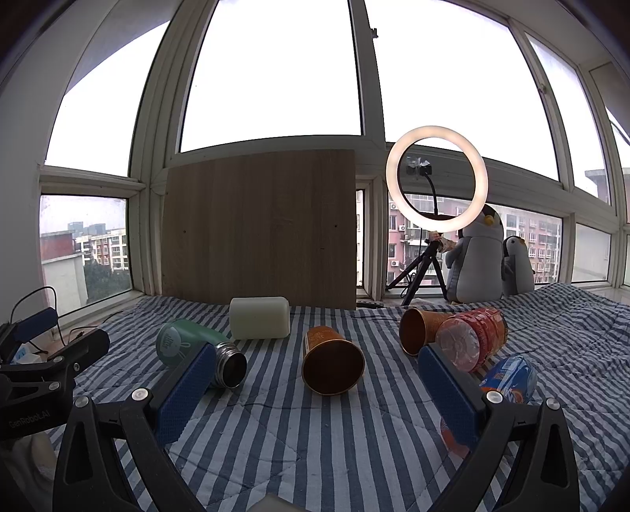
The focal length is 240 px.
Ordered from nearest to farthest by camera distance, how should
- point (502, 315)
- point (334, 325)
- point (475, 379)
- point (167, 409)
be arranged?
point (167, 409) < point (475, 379) < point (502, 315) < point (334, 325)

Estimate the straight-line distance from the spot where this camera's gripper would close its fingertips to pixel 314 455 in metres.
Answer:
0.128

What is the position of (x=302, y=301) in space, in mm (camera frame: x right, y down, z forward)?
(-31, 69, 586)

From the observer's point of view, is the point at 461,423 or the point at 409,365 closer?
the point at 461,423

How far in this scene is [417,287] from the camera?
21.72 inches

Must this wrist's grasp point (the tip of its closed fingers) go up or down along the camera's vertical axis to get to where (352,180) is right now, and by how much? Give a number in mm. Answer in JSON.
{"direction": "up", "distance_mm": 263}

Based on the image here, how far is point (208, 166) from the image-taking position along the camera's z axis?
1.921 feet

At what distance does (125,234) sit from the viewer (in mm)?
602

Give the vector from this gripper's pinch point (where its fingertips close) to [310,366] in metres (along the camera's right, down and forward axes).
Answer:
(-0.008, 0.072, 0.141)

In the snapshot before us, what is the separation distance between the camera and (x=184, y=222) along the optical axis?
598 mm

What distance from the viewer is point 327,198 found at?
22.46 inches

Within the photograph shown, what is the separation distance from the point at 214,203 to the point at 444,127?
0.590m

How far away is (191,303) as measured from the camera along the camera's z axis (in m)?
0.551

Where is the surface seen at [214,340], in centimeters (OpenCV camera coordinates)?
(-11.9, 7.9, 26.0)

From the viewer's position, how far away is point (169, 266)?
23.98 inches

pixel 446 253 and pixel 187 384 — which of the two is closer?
pixel 187 384

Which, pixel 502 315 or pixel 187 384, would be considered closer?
pixel 187 384

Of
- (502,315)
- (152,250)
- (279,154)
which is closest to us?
(502,315)

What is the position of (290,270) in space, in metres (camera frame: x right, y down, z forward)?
(-0.061, -0.007, 0.585)

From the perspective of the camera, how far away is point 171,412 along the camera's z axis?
0.062m

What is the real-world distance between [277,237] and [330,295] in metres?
0.191

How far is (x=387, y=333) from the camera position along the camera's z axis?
0.421m

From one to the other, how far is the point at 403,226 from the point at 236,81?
2.370ft

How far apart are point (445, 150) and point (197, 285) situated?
2.589 feet

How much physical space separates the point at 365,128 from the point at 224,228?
1.542ft

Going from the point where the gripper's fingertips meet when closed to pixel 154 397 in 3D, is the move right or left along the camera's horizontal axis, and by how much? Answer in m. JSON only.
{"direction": "left", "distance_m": 0.056}

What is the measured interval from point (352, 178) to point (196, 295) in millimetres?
512
